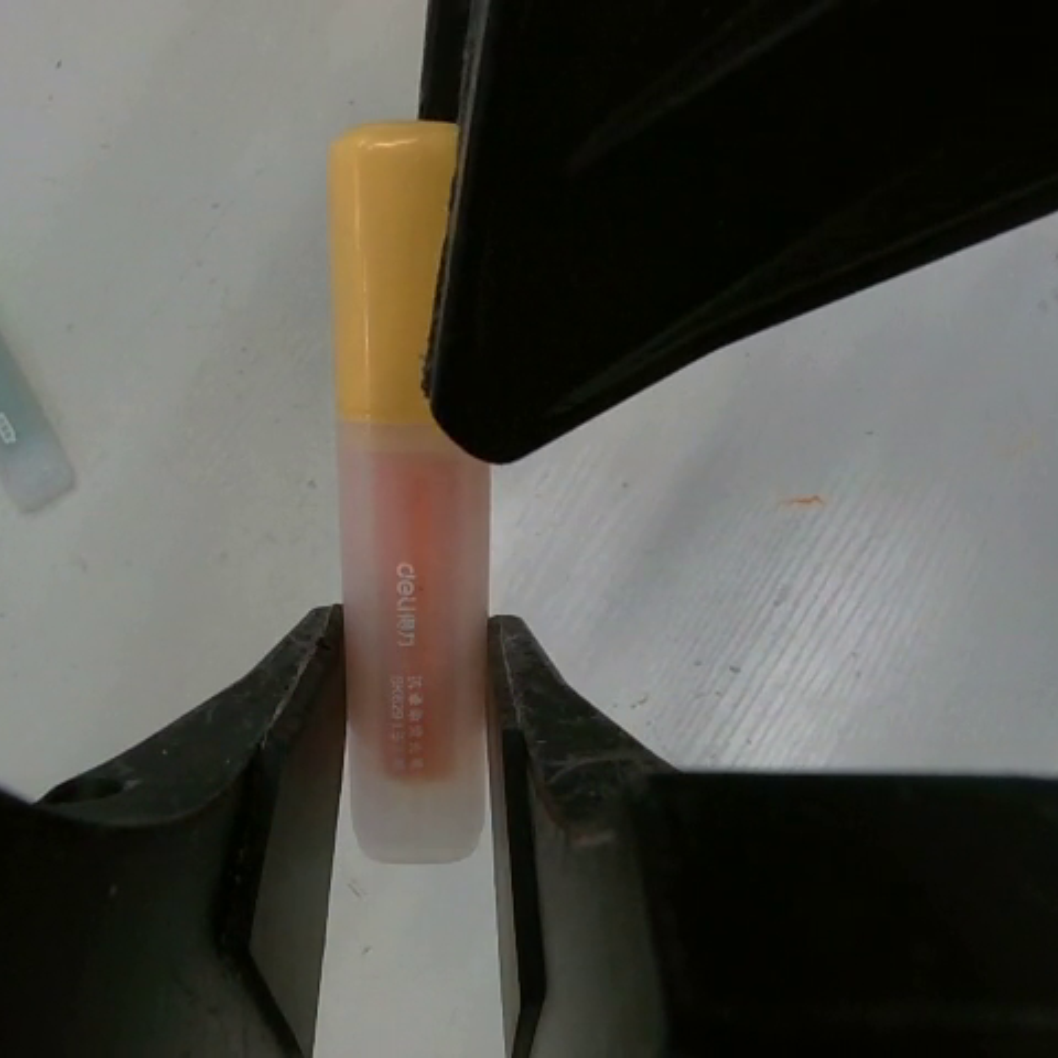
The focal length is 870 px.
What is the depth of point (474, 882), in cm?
28.1
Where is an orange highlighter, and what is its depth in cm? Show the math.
Pixel: (415, 497)
Edges: (400, 124), (427, 860)
Span in the image = √((427 - 400)² + (860 - 124)²) = 736 px
True span ≈ 11.6 cm
Distance = focal length · true span / span in the image = 870 · 11.6 / 736 = 13.7 cm
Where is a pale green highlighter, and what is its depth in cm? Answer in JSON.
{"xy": [5, 413], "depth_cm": 31.0}
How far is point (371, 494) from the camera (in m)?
0.130
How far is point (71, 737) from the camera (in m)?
0.300
